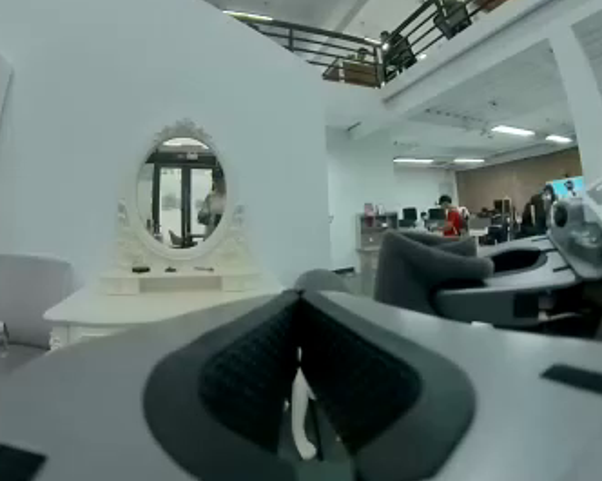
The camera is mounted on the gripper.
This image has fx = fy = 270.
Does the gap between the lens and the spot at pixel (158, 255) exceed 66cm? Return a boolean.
True

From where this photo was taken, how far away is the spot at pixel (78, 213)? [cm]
112cm

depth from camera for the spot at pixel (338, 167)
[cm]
433cm

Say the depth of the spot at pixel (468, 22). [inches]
84in

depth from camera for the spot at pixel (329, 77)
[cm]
323cm

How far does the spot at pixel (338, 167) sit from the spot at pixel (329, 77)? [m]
1.52m

